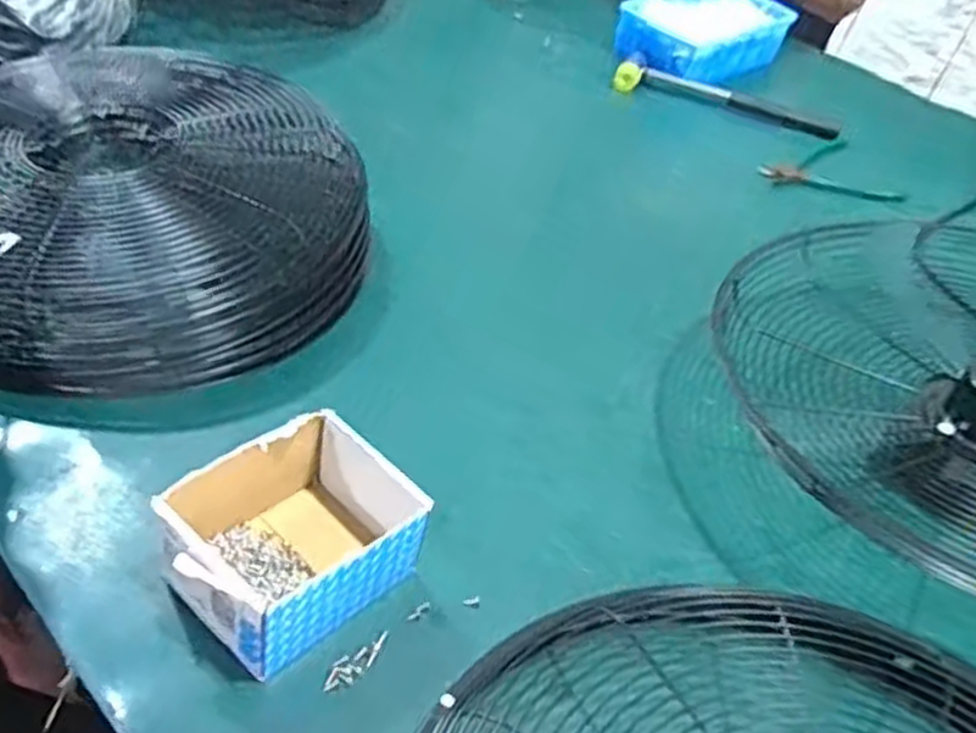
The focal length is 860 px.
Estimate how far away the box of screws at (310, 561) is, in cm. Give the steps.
Opposite edges: (190, 613), (392, 463)
Physical span ≈ 15.4 cm
Apparent span = √((392 - 190)² + (613 - 463)²) = 252 px
Depth = focal length · physical span / apparent span = 860 · 15.4 / 252 = 52.6 cm
